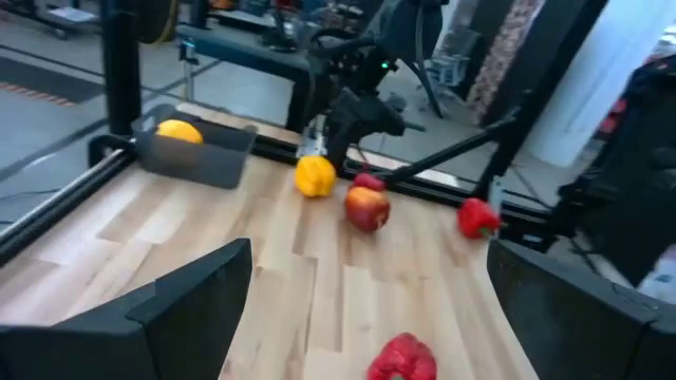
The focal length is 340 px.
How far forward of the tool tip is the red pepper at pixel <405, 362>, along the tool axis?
7.4 inches more.
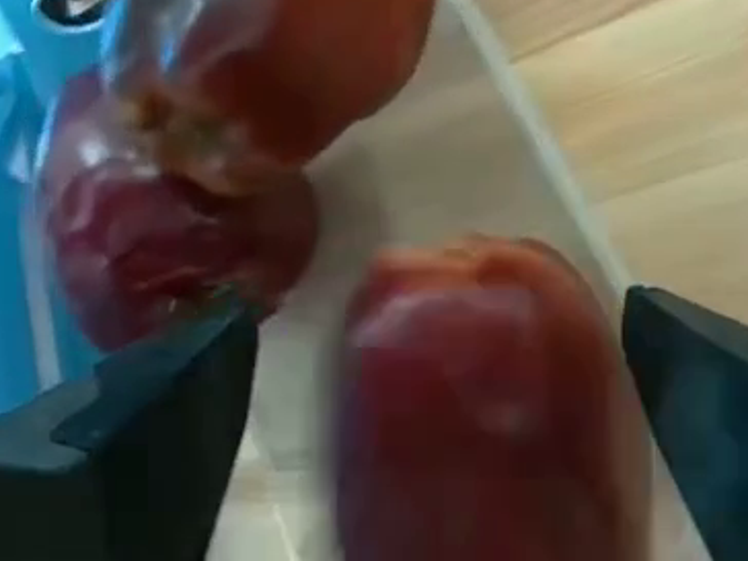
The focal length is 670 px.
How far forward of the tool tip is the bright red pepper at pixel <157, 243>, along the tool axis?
1.8 inches more.
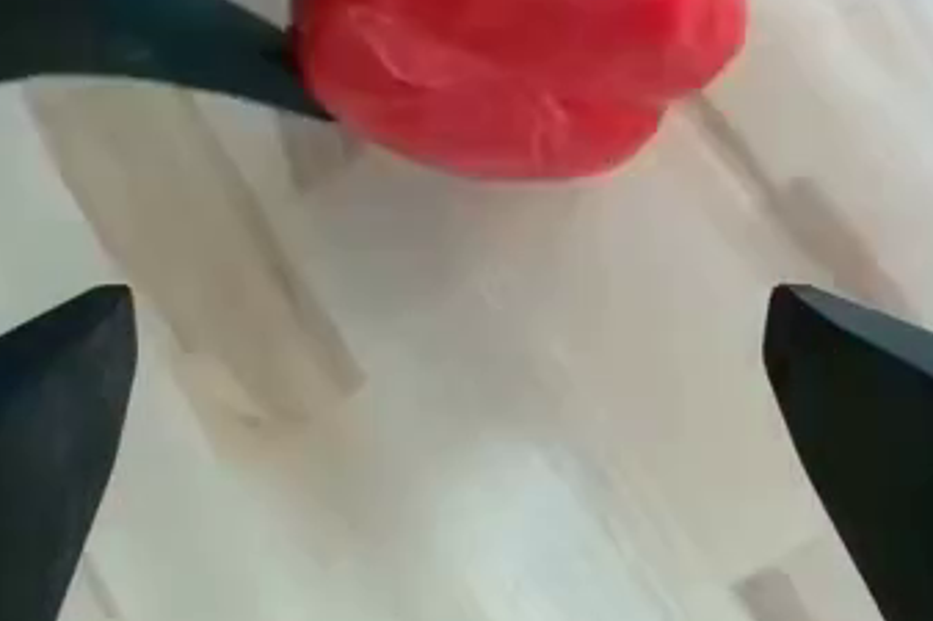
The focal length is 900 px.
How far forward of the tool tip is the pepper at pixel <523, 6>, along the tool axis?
1.6 inches more.
